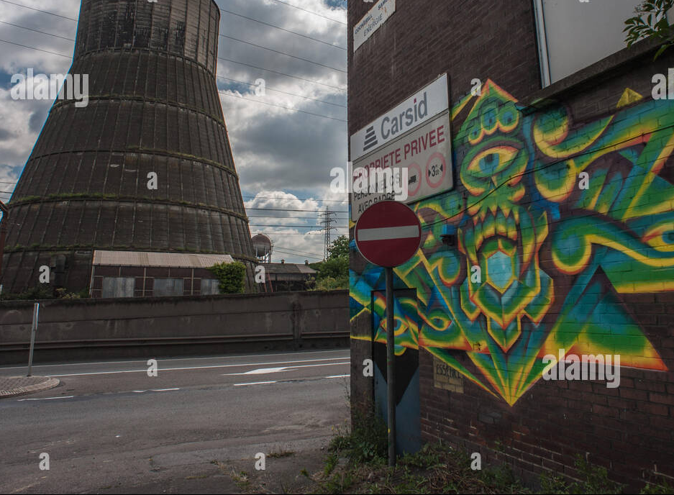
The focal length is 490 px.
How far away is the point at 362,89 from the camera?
798 cm

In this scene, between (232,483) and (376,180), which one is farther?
(376,180)

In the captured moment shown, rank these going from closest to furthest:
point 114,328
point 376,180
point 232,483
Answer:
point 232,483, point 376,180, point 114,328

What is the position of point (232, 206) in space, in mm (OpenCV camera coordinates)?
(-8842, -3569, 42485)

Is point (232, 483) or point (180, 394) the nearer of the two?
point (232, 483)

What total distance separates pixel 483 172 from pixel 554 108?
106 centimetres

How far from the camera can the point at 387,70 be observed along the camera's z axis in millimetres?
7325

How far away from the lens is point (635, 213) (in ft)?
12.0

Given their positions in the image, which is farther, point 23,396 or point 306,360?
point 306,360

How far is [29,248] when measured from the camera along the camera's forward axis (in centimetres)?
3585

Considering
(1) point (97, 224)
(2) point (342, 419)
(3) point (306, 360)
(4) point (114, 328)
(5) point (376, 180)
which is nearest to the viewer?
(5) point (376, 180)

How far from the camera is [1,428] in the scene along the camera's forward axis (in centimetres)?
916

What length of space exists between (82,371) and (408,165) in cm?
1468

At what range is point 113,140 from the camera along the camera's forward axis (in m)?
38.7

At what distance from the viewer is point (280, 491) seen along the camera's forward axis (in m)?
5.22

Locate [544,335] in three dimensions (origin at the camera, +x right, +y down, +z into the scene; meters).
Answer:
(1.90, 0.80, 4.41)

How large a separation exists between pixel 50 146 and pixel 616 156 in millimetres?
43763

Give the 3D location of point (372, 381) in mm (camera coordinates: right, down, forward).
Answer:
(540, 1930, 7219)

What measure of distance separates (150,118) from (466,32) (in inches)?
1526

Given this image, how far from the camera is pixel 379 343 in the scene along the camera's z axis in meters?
7.16

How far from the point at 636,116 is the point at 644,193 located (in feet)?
2.05

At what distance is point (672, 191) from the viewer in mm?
3407

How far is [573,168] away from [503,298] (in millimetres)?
1473
